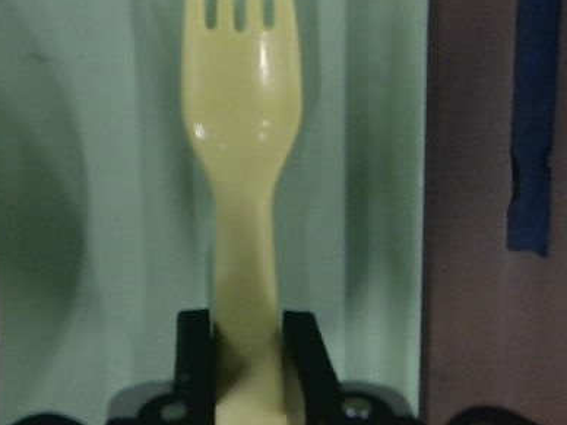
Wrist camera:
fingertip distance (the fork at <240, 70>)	6.8 centimetres
